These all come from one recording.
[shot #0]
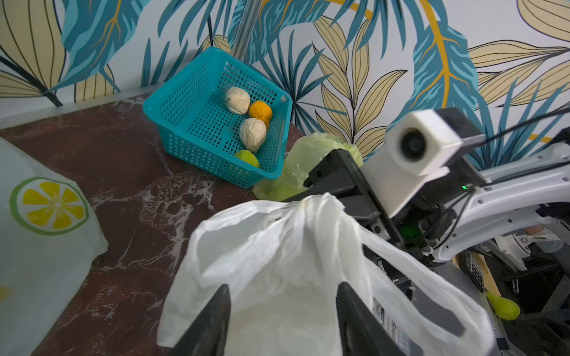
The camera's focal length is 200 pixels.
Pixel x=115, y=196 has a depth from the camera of 33cm.
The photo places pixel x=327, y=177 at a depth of 17cm.
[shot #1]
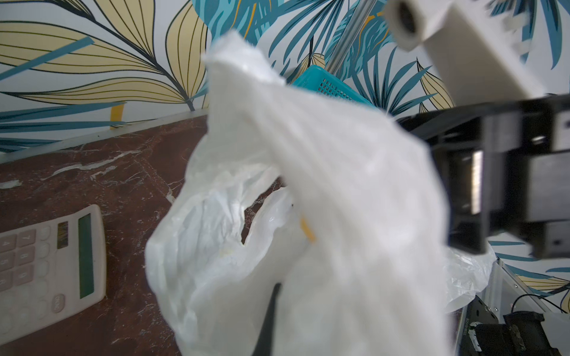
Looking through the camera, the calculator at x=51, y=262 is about 25cm away.
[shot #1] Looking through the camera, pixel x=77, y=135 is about 36cm away.
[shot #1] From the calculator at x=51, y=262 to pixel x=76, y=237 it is 3cm.
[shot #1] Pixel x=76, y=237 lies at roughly 26cm from the camera.
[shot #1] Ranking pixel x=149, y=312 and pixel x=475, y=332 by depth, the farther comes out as pixel x=475, y=332.
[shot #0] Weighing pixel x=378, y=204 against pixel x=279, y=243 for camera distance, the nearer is pixel x=279, y=243.
